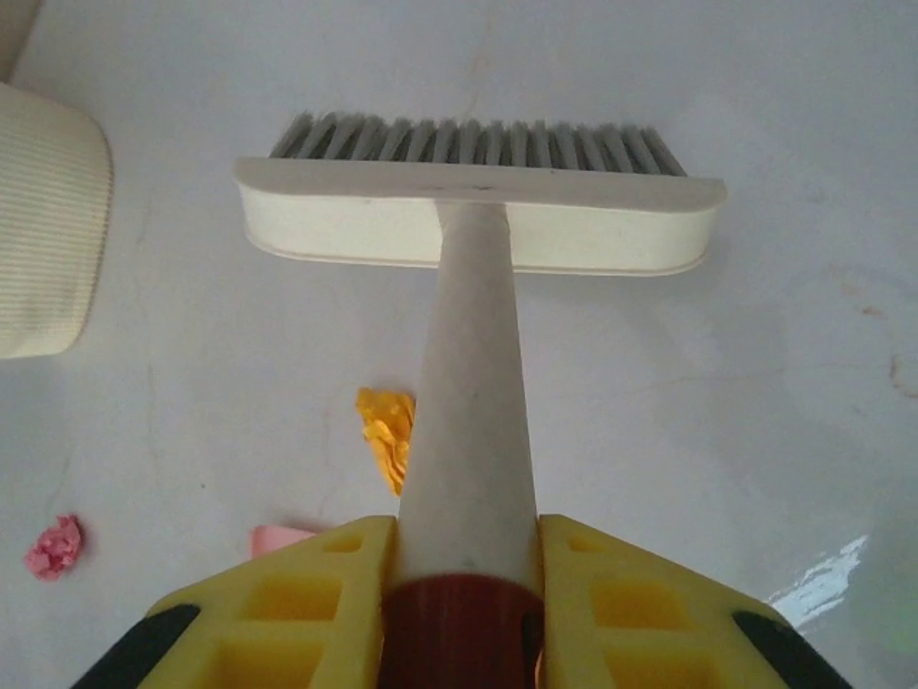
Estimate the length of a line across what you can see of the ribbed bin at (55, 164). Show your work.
Actual size ~ 18.7 cm
Opposite edges: (55, 104), (55, 352)
Apparent size = 352 - 104 = 248 px
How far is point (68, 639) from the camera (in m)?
0.467
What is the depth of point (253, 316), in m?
0.366
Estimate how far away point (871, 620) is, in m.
0.222
